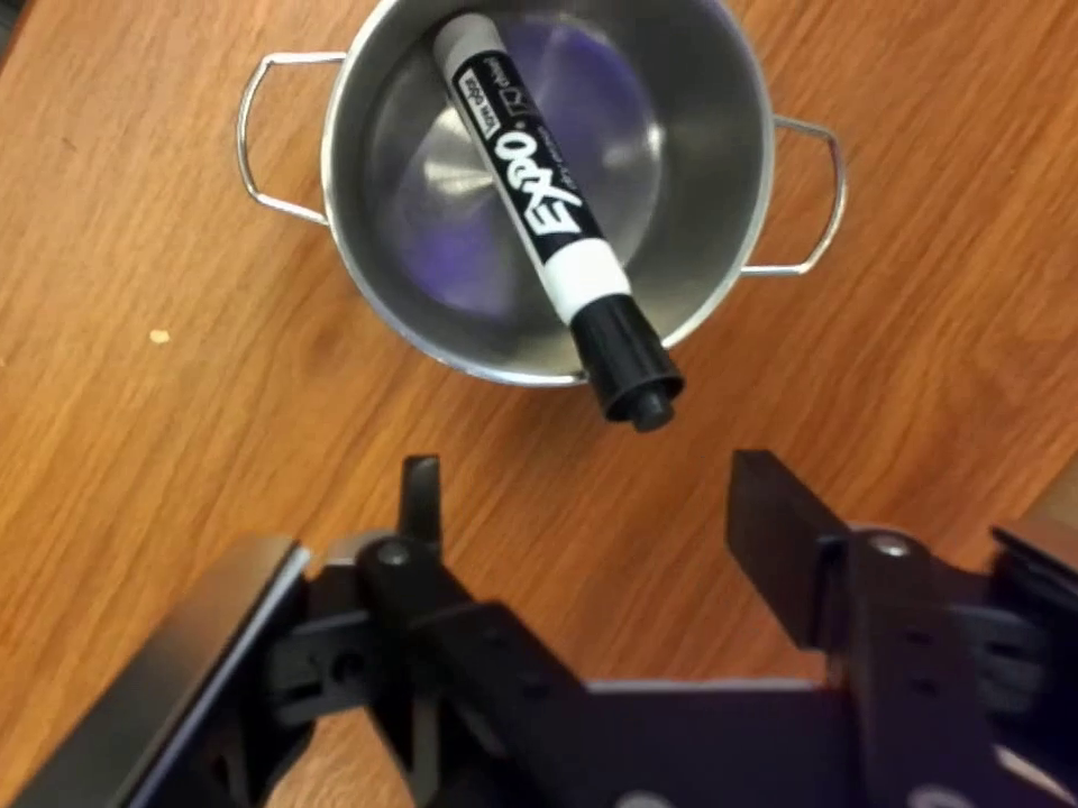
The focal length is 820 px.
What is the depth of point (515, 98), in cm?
19.5
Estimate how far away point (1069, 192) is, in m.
0.24
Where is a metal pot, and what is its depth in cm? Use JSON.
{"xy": [640, 71], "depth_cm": 21.2}
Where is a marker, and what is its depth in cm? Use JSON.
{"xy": [636, 379], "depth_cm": 15.8}
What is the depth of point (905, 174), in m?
0.24
